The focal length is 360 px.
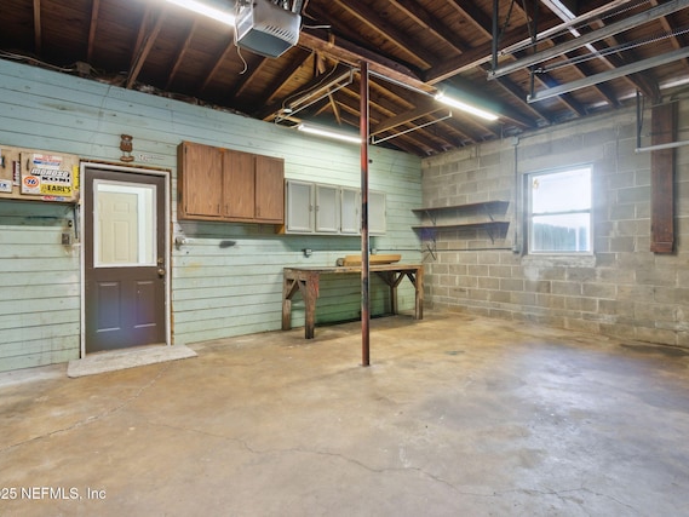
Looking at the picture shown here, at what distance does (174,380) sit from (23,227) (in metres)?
2.22

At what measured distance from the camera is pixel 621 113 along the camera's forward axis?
15.4 ft

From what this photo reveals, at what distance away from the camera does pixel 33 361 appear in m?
3.83

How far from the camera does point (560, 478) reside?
72.7 inches

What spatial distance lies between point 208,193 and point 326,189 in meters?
1.82

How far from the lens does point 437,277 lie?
705 centimetres

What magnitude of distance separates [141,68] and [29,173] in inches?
64.1

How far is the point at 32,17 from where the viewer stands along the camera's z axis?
356 centimetres

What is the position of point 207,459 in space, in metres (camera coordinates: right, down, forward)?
(-0.78, 1.15, 2.11)

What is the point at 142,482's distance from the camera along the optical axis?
6.30 feet

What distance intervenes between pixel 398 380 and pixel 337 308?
2.91 meters

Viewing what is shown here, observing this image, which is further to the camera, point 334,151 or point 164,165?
point 334,151

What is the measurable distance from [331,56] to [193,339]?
12.3 ft

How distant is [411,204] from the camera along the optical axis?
720 centimetres

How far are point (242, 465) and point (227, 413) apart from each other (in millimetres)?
725

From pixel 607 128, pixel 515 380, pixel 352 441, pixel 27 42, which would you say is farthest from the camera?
pixel 607 128

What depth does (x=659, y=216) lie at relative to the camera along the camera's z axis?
4362mm

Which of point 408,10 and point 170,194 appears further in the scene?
point 170,194

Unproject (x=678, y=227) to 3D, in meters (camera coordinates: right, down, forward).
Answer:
(4.07, -0.38, 4.26)

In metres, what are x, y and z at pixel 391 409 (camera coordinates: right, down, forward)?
(0.36, 1.12, 2.69)

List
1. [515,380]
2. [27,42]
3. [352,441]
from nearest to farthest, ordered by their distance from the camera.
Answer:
[352,441] < [515,380] < [27,42]

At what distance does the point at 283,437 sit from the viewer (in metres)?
2.33

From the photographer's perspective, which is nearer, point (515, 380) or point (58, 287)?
point (515, 380)
